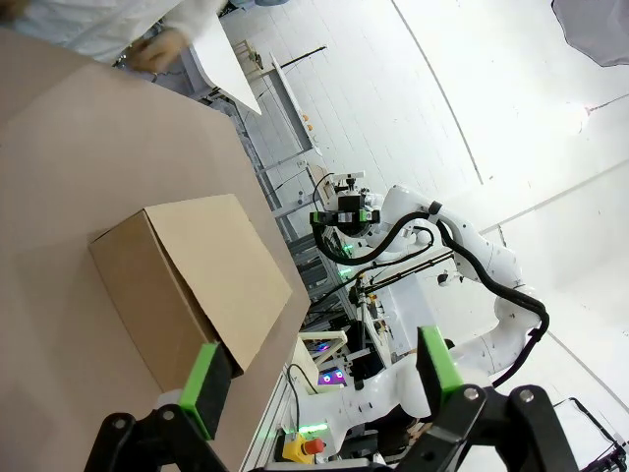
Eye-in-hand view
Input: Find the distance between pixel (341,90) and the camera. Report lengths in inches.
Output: 154.2 in.
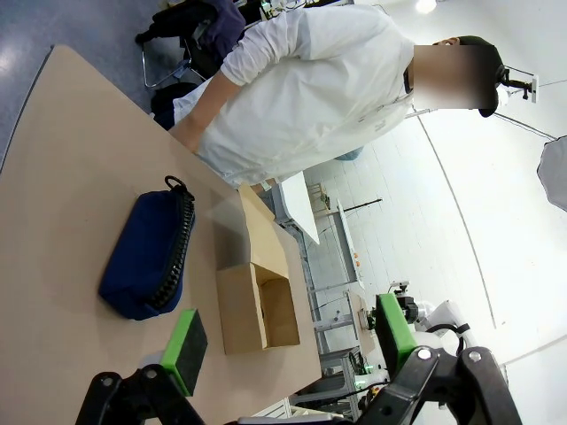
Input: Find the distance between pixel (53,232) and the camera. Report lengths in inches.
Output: 12.4 in.
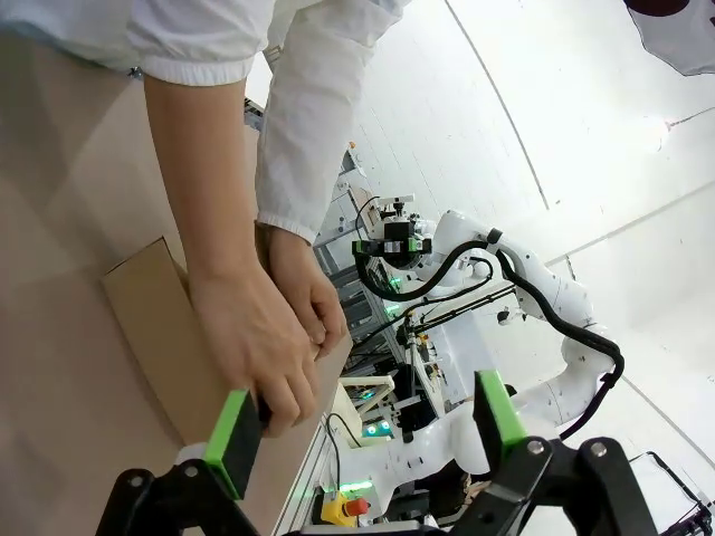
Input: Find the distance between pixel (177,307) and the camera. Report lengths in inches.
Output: 12.0 in.
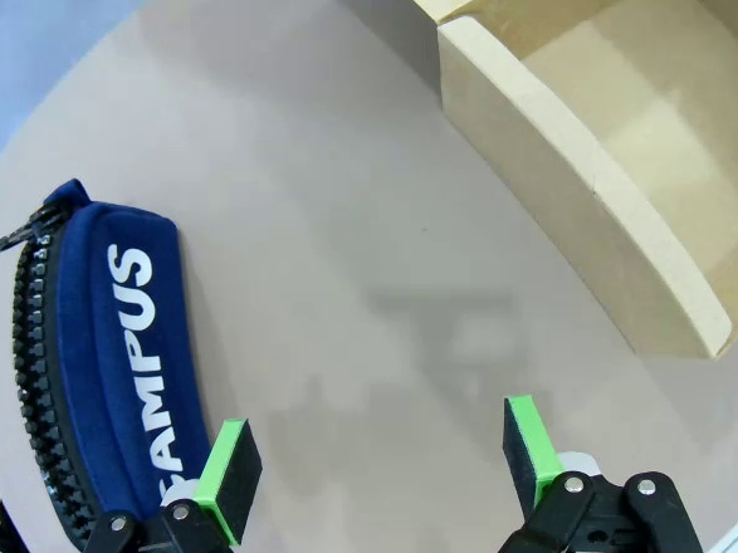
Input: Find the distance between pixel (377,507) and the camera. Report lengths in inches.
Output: 9.3 in.
